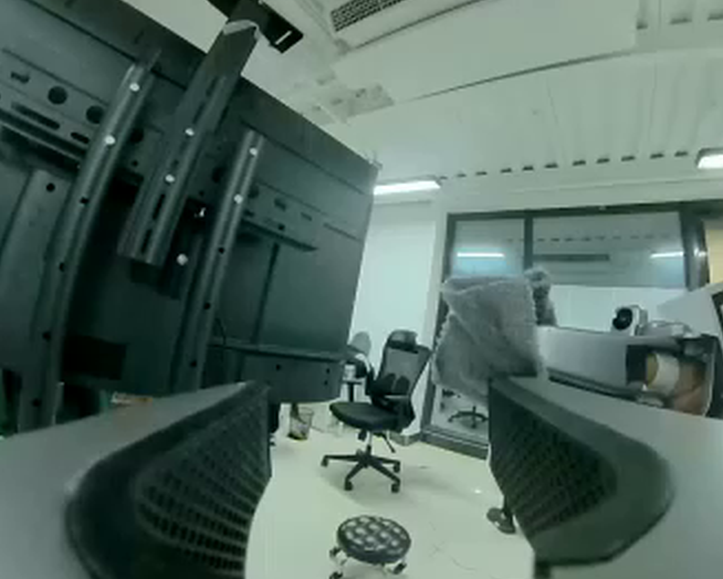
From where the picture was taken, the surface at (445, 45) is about 138 cm away.
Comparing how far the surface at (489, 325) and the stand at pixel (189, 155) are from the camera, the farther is the stand at pixel (189, 155).
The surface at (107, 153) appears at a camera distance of 38 cm.
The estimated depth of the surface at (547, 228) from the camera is 337 cm.
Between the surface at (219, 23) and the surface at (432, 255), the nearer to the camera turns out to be the surface at (219, 23).
